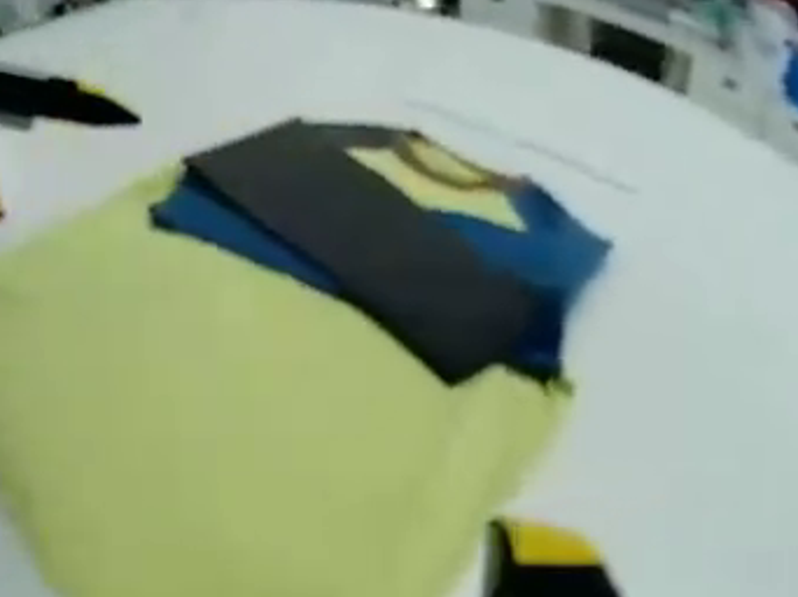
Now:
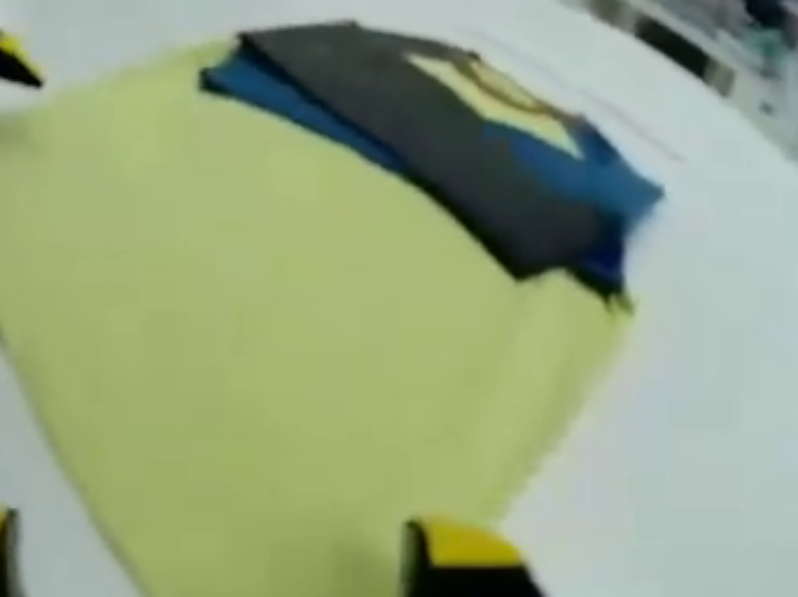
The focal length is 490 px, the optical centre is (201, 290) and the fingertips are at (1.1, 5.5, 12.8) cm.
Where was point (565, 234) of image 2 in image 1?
[498, 329]
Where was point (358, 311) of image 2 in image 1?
[296, 445]
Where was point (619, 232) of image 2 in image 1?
[558, 311]
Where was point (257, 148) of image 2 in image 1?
[203, 286]
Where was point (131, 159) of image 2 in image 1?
[90, 313]
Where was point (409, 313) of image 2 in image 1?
[343, 441]
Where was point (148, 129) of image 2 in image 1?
[102, 275]
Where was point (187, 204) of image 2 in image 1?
[141, 357]
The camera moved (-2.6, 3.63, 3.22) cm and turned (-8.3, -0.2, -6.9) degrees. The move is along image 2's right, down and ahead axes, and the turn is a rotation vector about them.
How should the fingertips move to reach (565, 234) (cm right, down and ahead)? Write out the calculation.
Same point in image 1: (498, 329)
Lens distortion: too large to triangulate
Depth ≈ 20.6 cm
Right of the camera ≈ 19.3 cm
Down from the camera ≈ -3.0 cm
Offset = (right, down, depth) − fingertips = (19.3, -3.0, 20.6) − (1.1, 5.5, 12.8) = (18.2, -8.5, 7.8) cm
Between the fingers? no
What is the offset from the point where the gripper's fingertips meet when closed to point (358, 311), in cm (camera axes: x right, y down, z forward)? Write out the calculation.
Same point in image 1: (296, 445)
Lens distortion: small
With the camera's turn undone = (296, 445) rotated by (8.3, 0.2, 6.9) degrees = (280, 380)
Shift in x = 280 − 358 = -78 px
Pixels from centre = 280 − 201 = 79 px
Depth = (focal length × move right − pixels from centre × move ahead) / shift = (490 × (-2.6) − 79 × 3.22) / (-78) = (-1274 − 254.38) / (-78) = -1528.38 / (-78) = 19.6 cm
Right of the camera ≈ 6.5 cm
Down from the camera ≈ 0.9 cm
Offset = (right, down, depth) − fingertips = (6.5, 0.9, 19.6) − (1.1, 5.5, 12.8) = (5.4, -4.6, 6.8) cm
Between the fingers? no
